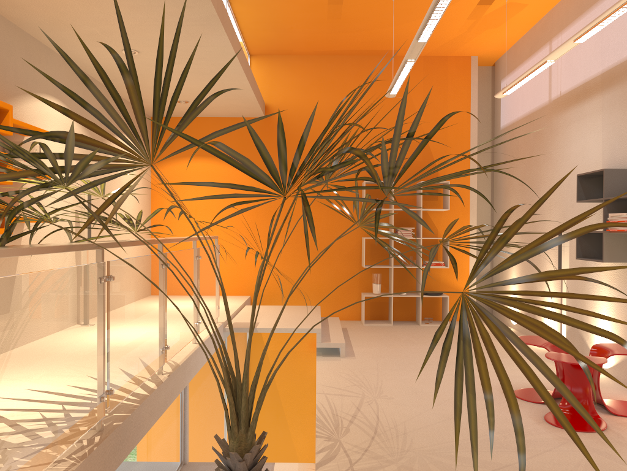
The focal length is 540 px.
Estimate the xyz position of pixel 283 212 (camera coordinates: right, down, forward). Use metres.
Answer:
(-0.43, -0.33, 7.92)

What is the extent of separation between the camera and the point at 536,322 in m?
1.68

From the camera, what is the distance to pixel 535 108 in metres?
6.64

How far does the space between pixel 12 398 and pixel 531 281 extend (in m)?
1.74

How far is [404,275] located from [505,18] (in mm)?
3615

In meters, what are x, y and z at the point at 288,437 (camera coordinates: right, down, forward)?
(-0.37, 2.95, 7.95)

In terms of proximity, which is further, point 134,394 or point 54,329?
point 134,394

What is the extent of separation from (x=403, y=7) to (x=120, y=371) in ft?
16.9

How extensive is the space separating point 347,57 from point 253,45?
139 centimetres

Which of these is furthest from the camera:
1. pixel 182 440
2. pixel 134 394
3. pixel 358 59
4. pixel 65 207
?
pixel 358 59

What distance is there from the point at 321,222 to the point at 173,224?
7.07 feet

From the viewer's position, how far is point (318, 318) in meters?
6.24

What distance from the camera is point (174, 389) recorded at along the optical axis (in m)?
3.72

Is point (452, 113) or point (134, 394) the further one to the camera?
point (134, 394)

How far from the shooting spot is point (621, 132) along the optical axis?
4753 mm

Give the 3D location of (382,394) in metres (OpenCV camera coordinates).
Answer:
(0.56, 1.28, 4.36)

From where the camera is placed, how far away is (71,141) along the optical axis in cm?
171

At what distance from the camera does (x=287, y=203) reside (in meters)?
7.92

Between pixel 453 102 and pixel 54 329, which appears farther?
pixel 453 102

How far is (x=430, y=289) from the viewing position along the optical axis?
7.91 meters

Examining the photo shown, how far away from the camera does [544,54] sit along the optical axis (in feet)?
21.0

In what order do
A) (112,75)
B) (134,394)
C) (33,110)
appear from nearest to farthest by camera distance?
(134,394)
(33,110)
(112,75)

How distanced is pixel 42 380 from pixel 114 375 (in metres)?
0.72
